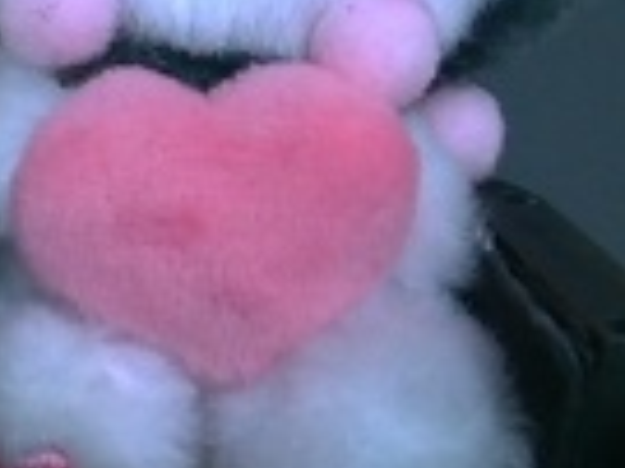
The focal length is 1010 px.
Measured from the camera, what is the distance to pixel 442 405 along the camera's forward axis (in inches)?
2.65

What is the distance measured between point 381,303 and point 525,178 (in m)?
0.129

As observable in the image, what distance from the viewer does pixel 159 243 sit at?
62mm

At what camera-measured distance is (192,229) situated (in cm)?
6.2

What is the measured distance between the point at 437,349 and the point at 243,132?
20mm

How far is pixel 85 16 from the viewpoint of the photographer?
68 mm

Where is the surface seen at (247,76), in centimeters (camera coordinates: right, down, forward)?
(-0.5, -1.1, 6.8)

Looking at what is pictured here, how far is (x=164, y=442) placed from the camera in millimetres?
65

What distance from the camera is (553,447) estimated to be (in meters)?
0.076

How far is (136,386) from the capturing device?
0.211 feet

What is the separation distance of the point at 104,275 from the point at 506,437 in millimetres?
30

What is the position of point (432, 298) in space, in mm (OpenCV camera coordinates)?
(8, 5, 74)

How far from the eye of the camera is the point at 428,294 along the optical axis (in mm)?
74

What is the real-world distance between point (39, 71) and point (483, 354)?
39mm

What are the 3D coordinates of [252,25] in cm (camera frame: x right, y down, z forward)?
(-0.4, -1.4, 7.0)

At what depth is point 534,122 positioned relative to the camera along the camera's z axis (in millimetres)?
193
